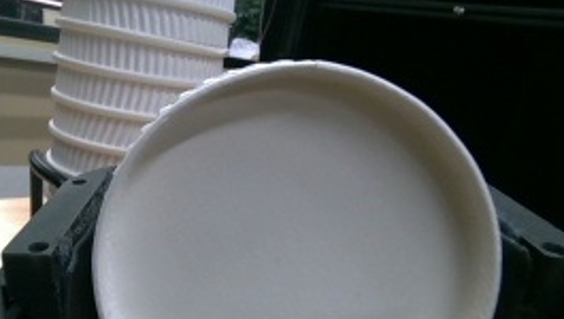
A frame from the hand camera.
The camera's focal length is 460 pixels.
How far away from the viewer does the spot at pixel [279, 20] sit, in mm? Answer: 1639
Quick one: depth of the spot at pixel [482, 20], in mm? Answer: 1178
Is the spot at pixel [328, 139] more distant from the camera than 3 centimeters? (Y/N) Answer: Y
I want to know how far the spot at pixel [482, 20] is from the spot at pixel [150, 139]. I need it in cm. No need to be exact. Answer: 125
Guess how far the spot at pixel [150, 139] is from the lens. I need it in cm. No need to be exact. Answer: 8
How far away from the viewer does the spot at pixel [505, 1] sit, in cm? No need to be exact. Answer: 127
